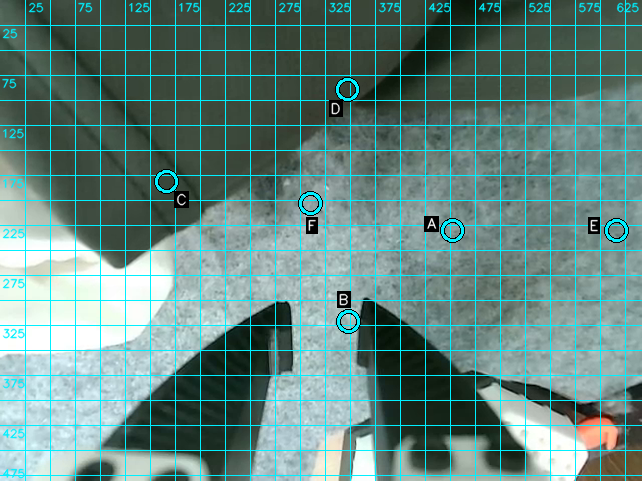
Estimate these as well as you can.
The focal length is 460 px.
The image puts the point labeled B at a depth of 170 mm.
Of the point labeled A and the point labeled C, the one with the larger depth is the point labeled A.
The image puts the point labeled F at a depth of 137 mm.
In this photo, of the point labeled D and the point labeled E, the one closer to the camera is the point labeled D.
